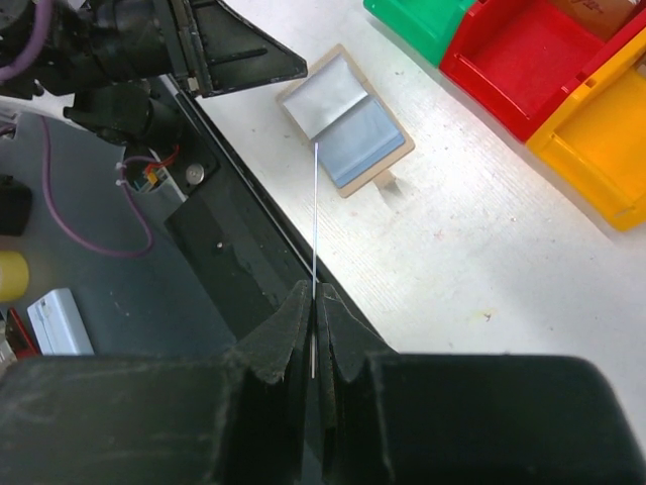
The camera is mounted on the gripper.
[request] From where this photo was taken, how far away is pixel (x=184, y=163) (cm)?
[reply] 55.6 cm.
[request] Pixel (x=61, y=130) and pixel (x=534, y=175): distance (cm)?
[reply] 70.5 cm.
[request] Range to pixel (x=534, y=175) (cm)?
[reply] 41.0 cm.
